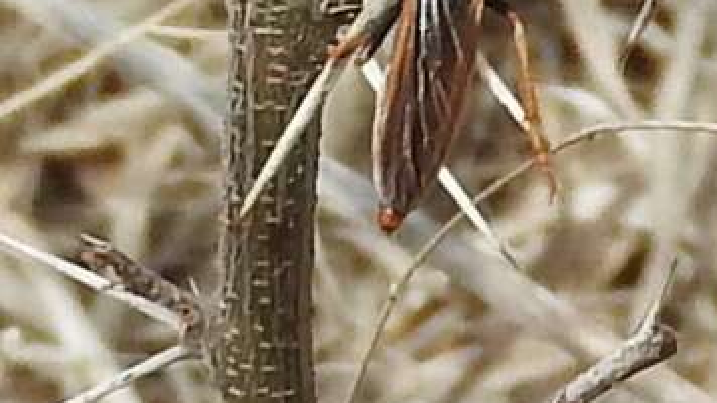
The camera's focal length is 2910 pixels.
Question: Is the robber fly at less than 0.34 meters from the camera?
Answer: Yes

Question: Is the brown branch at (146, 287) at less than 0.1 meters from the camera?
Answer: No

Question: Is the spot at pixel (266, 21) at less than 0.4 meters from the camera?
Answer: Yes

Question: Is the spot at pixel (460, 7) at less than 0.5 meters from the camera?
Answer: Yes

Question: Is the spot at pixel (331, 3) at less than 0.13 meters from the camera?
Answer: No

